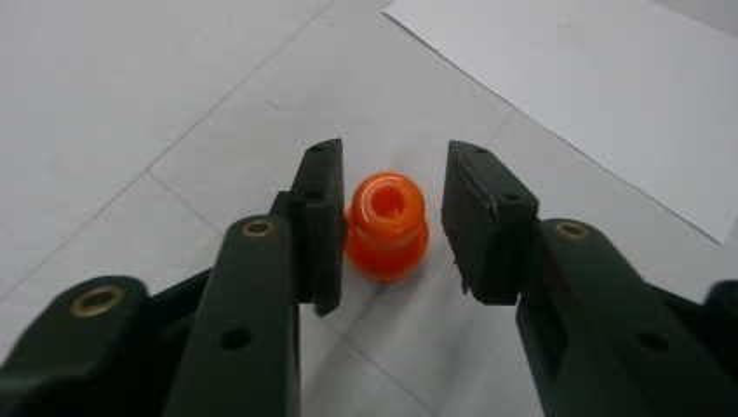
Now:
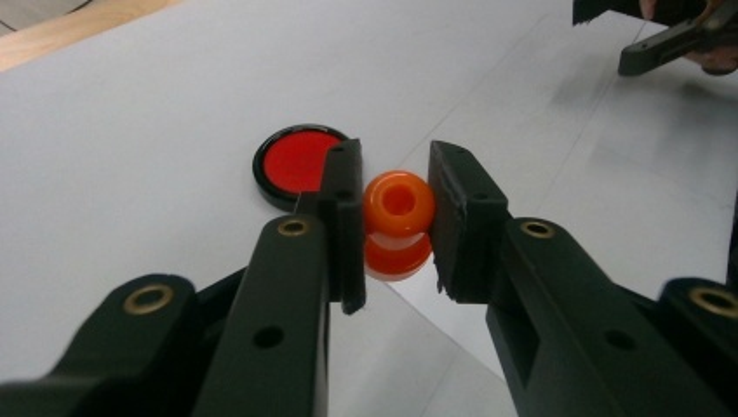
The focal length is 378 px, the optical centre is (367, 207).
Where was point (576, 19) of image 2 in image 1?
out of view
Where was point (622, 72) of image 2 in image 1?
out of view
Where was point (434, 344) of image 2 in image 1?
[481, 103]
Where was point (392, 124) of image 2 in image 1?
out of view
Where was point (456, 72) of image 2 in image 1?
out of view
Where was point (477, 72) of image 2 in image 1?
out of view
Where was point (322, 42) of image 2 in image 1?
out of view
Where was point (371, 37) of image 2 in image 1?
out of view
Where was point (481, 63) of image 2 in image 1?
out of view
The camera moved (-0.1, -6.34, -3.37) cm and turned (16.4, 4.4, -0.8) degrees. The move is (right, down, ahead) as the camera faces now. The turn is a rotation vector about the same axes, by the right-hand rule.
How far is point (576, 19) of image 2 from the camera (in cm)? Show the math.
Same point in image 1: out of view, so can't triangulate
Depth ≈ 29.6 cm
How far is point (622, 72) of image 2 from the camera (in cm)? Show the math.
Same point in image 1: out of view, so can't triangulate
Depth ≈ 25.1 cm
